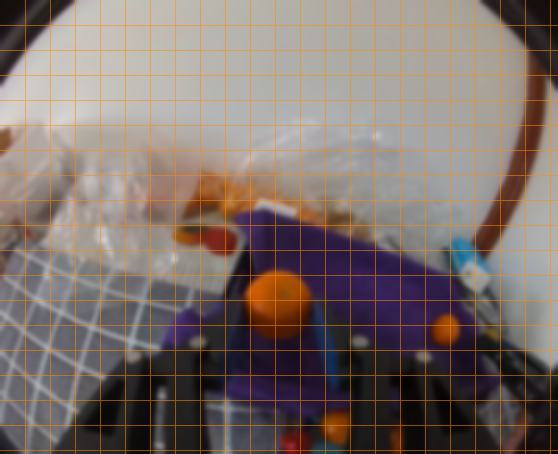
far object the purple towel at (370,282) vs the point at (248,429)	The purple towel at (370,282).
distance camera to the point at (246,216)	254 mm.
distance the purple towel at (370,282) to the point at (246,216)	183 mm.
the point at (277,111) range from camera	323 mm.
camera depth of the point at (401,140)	347 mm.
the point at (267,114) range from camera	325 mm.
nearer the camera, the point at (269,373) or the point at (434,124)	The point at (269,373).
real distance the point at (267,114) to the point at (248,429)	393 mm.
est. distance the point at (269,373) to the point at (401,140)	422 mm.
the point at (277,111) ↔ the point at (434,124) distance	316 mm.
